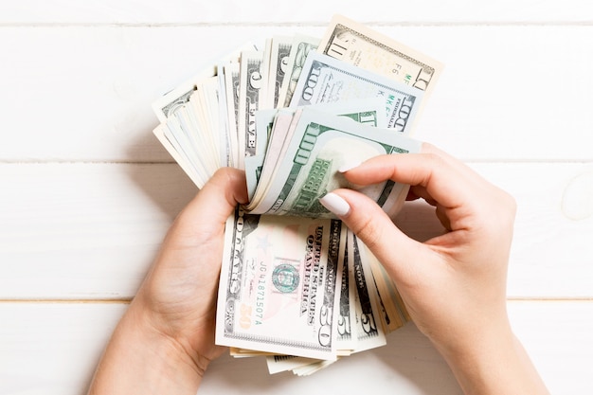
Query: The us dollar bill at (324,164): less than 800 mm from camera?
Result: yes
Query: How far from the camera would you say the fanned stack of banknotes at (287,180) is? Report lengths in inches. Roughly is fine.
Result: about 19 in
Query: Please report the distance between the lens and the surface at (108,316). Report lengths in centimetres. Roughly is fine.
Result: about 54 cm
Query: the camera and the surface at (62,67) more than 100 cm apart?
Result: no
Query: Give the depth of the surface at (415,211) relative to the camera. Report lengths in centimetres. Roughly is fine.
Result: about 54 cm
